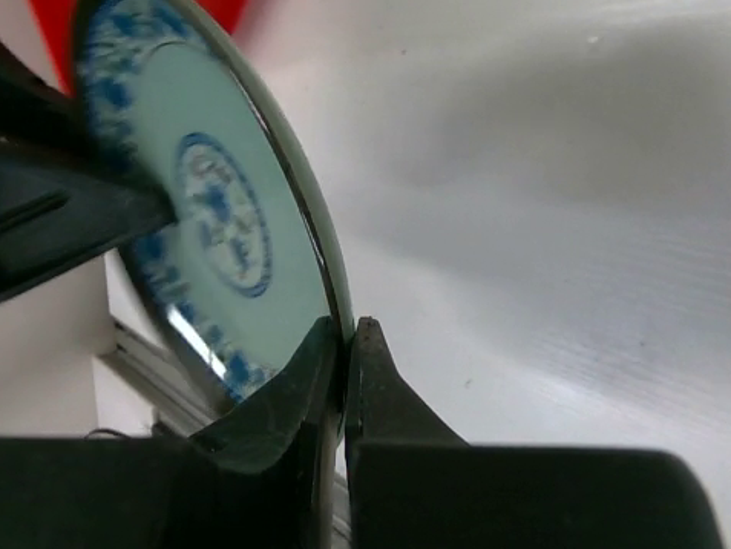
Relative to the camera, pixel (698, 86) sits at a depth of 21.2 centimeters.
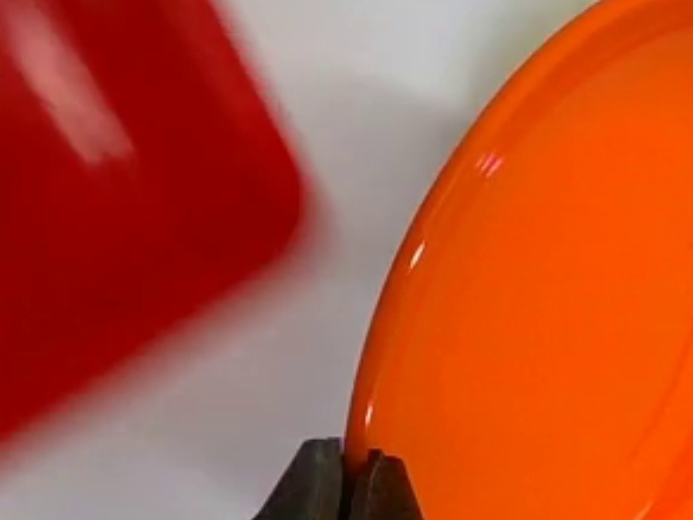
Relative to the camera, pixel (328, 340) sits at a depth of 34.5 centimeters.
